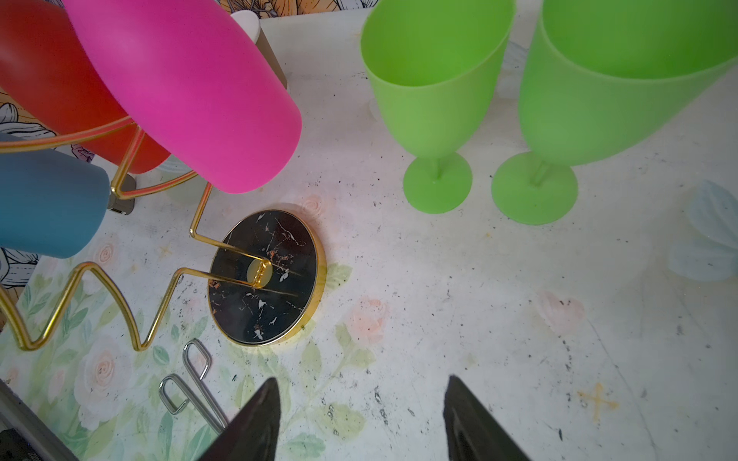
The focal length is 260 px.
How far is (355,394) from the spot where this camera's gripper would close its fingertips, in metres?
0.190

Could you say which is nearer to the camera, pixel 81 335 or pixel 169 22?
pixel 169 22

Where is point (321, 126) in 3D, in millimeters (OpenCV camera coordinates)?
(-58, -157, 369)

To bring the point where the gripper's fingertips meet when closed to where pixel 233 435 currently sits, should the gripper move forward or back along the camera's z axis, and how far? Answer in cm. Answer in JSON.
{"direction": "back", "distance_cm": 2.7}

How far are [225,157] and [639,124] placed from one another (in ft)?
0.706

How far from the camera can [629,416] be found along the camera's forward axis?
19.8 cm

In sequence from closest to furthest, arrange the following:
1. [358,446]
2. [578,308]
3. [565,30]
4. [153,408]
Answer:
[565,30]
[578,308]
[358,446]
[153,408]

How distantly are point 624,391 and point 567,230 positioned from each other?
0.419 ft

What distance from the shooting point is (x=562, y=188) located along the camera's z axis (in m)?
0.252

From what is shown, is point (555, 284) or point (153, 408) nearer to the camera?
point (555, 284)

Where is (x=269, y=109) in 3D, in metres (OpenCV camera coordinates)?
(-0.056, -0.076, 0.155)

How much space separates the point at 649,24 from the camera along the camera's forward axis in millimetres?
146

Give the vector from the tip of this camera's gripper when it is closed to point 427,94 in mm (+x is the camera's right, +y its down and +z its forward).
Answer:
(35, -124, 41)

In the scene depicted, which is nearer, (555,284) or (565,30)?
(565,30)

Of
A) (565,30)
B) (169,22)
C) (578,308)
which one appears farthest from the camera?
(578,308)

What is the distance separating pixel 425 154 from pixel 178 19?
0.155 m

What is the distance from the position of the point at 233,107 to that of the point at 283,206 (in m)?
0.217

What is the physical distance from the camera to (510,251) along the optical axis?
0.253m

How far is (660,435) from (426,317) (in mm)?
183

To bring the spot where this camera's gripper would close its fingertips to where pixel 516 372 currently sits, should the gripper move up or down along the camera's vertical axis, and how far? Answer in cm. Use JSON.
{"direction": "down", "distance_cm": 5.5}

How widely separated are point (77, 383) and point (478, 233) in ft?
1.923

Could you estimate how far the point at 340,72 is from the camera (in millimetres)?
385

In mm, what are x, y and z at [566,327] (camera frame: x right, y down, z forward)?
(178, 67, 224)

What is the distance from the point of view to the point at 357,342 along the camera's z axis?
0.898 feet

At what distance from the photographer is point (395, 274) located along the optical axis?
0.280 metres

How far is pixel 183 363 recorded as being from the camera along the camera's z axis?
333 mm

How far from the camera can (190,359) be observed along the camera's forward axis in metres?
0.331
